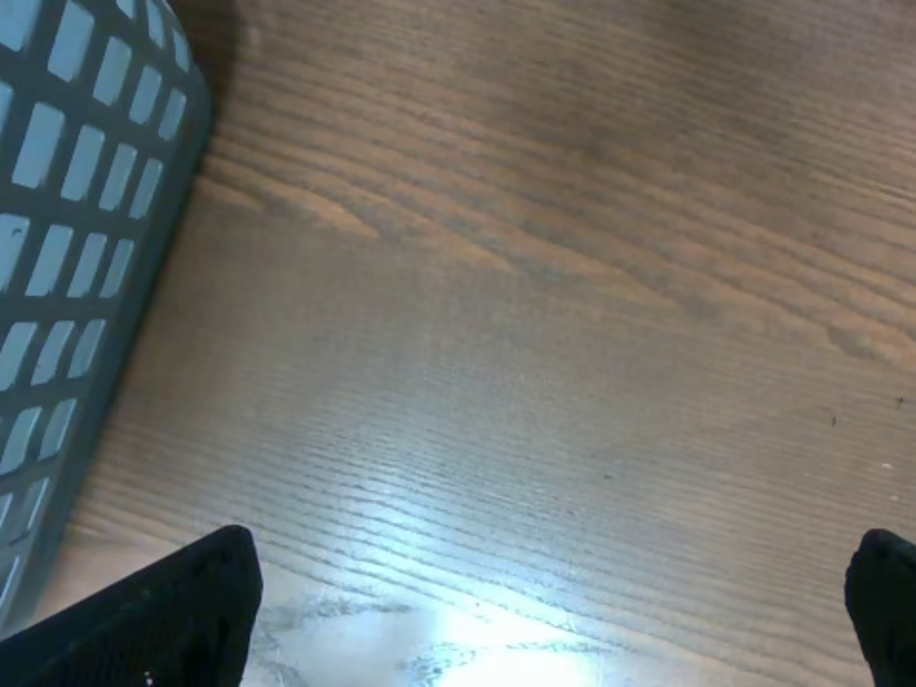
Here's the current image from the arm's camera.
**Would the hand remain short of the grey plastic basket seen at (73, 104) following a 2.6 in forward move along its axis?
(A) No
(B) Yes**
B

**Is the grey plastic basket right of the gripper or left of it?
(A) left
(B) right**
A

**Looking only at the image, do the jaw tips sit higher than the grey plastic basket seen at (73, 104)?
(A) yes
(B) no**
B

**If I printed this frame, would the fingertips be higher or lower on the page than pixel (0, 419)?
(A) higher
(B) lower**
B

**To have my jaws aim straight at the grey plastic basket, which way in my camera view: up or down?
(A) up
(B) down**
A

